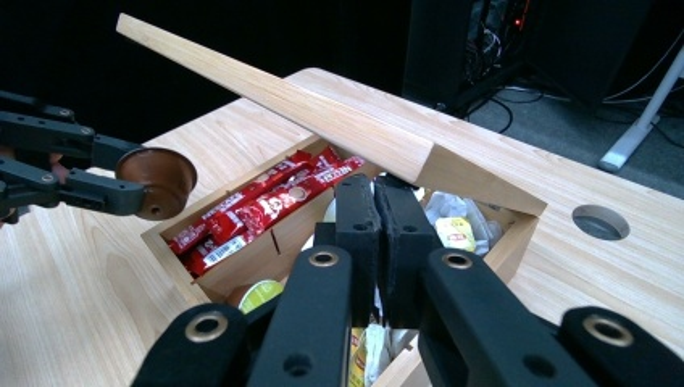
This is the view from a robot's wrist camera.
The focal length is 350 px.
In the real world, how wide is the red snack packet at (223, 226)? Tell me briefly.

Close to 2.4 centimetres.

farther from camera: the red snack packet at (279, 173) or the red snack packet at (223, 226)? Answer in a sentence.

The red snack packet at (279, 173) is further away.

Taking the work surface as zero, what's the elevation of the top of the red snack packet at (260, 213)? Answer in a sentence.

It reaches 8.3 centimetres.

